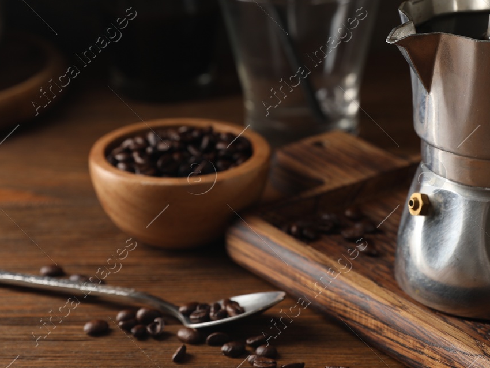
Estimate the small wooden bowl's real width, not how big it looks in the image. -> Roughly 7.6 centimeters
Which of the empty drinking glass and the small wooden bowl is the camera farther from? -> The empty drinking glass
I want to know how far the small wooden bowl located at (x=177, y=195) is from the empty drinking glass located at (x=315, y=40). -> Roughly 16.8 centimeters
